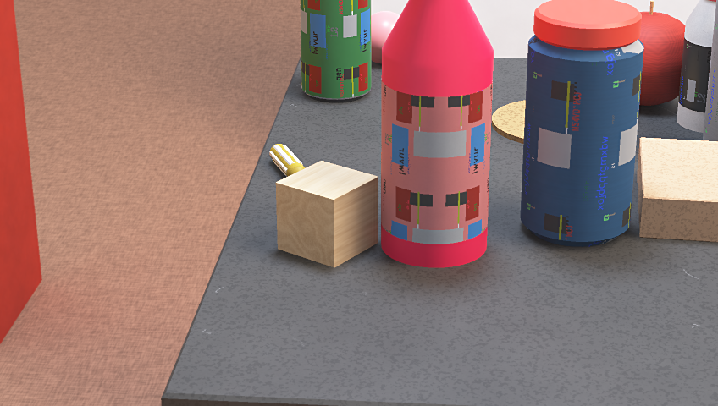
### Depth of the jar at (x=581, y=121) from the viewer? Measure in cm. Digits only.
79.7

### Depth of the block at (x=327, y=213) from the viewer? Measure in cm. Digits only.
79.9

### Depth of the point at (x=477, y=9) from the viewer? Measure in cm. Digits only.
147.6

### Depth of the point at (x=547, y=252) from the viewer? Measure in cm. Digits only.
82.7

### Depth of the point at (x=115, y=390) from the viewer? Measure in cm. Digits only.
222.1

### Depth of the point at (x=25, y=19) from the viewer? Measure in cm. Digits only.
414.3

